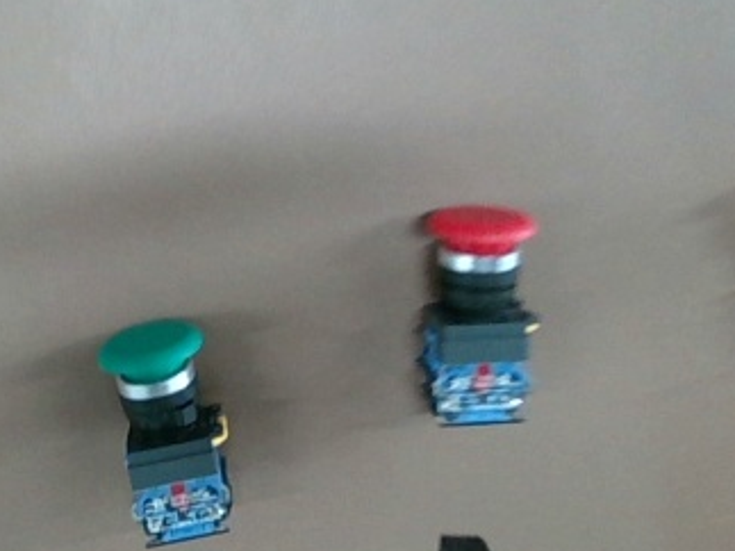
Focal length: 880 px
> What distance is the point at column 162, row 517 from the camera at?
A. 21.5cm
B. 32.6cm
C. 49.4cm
B.
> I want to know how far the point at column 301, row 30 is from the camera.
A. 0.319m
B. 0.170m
A.
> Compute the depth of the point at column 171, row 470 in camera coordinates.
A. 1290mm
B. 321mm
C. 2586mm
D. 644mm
B.
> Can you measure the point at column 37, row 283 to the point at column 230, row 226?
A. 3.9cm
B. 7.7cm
B.
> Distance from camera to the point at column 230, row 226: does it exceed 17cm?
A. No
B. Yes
B.
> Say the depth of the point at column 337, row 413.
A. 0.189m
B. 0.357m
B.
